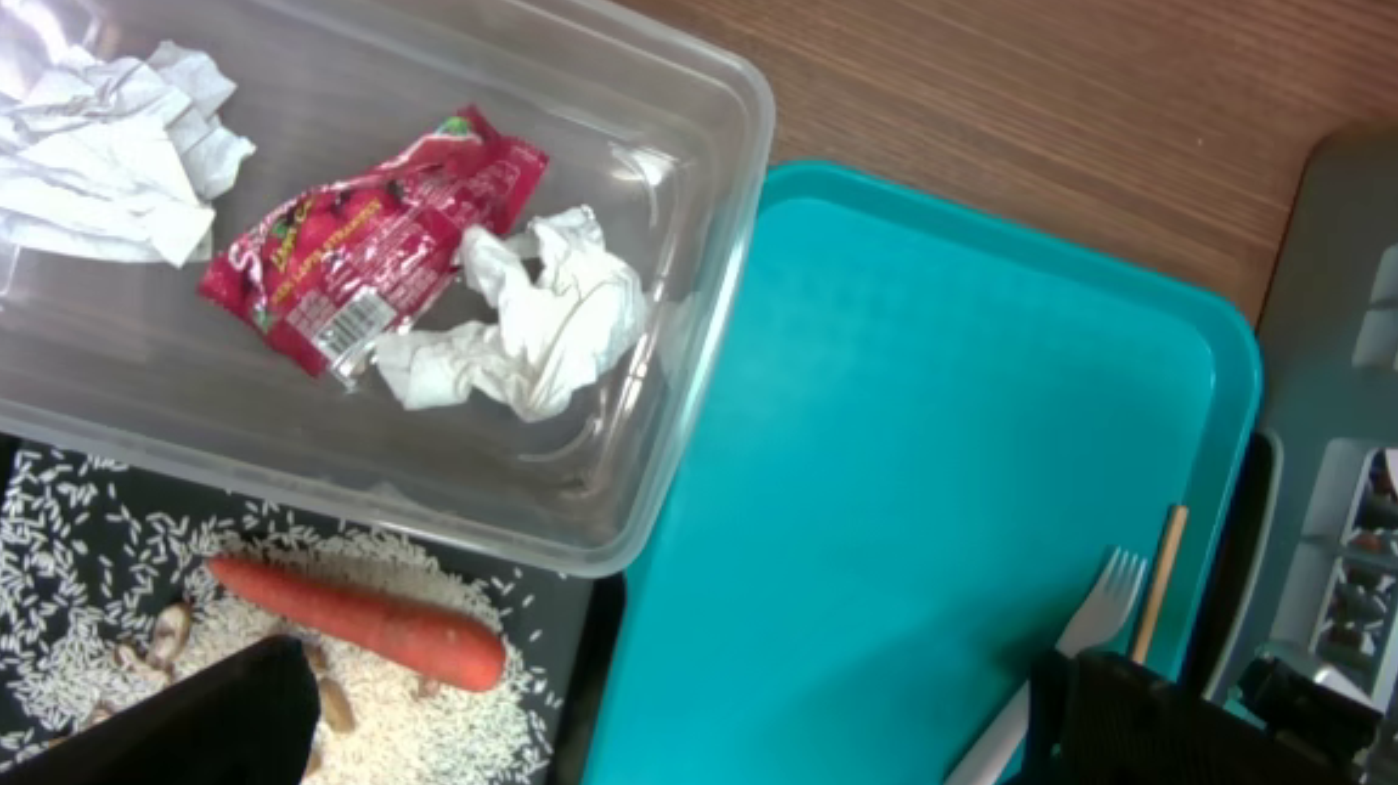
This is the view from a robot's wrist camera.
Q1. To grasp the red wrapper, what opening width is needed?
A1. 0.059 m.

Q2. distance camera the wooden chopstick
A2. 0.420 m.

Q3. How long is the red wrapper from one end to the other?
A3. 0.122 m.

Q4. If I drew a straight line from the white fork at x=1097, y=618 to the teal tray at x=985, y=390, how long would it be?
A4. 0.138 m.

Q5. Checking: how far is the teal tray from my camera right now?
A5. 0.401 m.

